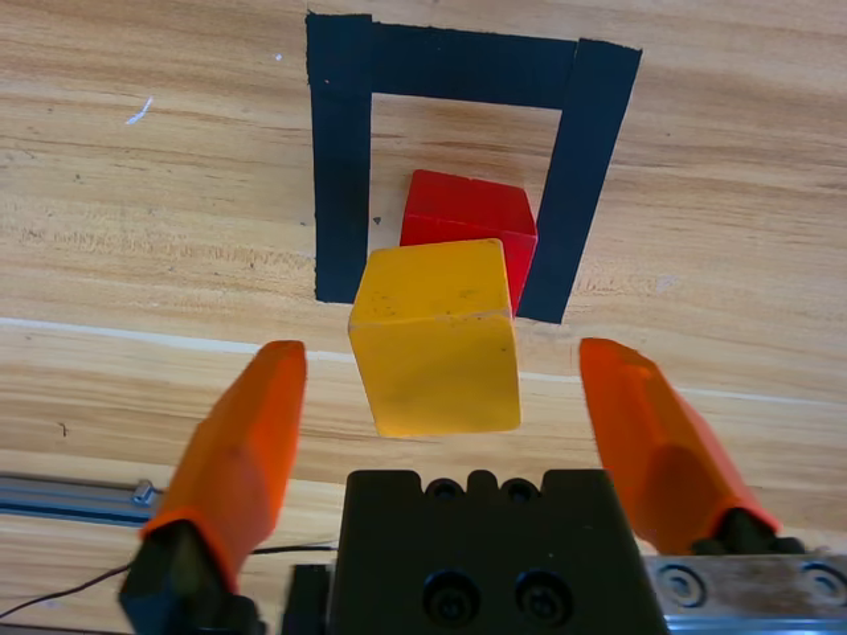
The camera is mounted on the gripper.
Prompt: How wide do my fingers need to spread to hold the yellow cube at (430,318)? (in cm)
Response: 3.9 cm

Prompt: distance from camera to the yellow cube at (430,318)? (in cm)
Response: 12.1 cm

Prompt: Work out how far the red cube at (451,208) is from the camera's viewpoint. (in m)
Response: 0.157 m

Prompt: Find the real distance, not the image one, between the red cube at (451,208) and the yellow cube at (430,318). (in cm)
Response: 5.0 cm

